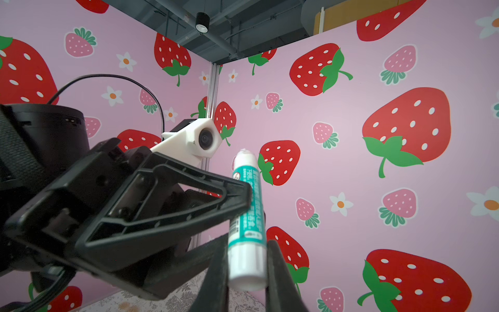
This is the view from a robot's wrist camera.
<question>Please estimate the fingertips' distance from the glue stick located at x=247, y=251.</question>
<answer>The glue stick located at x=247, y=251 is 21 mm away.</answer>
